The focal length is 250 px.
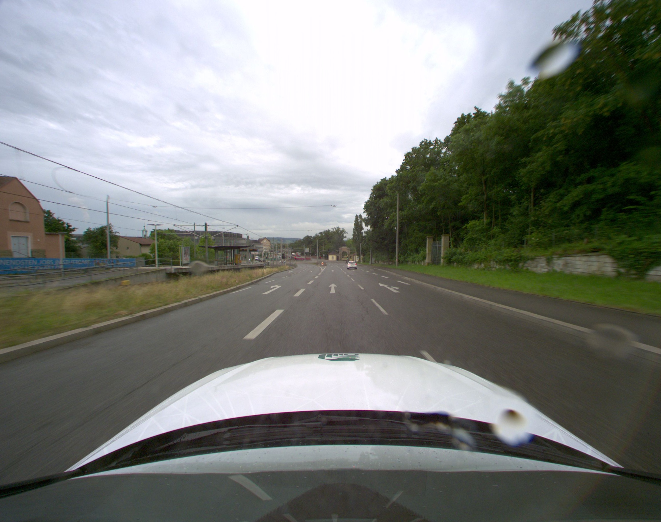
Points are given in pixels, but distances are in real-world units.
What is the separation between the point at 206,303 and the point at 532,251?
18.4m

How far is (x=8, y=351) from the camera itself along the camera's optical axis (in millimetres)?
4099

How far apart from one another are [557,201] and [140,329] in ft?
76.1

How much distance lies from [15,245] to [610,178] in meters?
62.6

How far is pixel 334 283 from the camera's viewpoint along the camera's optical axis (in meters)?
17.5

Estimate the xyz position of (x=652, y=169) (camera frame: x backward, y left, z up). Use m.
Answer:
(-9.74, -12.48, 3.52)

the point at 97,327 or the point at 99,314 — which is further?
the point at 99,314

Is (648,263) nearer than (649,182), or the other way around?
(648,263)

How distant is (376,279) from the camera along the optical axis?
20.7m

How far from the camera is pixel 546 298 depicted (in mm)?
8523

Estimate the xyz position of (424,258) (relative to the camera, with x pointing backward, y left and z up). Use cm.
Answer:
(-3328, -1206, 14)

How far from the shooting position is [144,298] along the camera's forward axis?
29.5 feet

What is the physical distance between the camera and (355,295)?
11059mm

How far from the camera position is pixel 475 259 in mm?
20628

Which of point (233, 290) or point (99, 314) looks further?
point (233, 290)

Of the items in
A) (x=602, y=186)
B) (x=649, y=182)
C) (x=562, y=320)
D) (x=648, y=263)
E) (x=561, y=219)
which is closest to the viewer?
(x=562, y=320)

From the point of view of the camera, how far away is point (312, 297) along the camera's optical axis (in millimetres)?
10743

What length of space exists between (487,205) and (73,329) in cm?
3098

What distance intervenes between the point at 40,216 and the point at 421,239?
60186 mm

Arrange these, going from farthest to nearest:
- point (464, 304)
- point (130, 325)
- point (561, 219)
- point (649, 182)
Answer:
point (561, 219)
point (649, 182)
point (464, 304)
point (130, 325)

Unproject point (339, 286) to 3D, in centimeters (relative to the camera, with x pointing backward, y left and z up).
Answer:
(-1499, -24, -164)

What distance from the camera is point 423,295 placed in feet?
36.1

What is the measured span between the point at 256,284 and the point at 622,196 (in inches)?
861
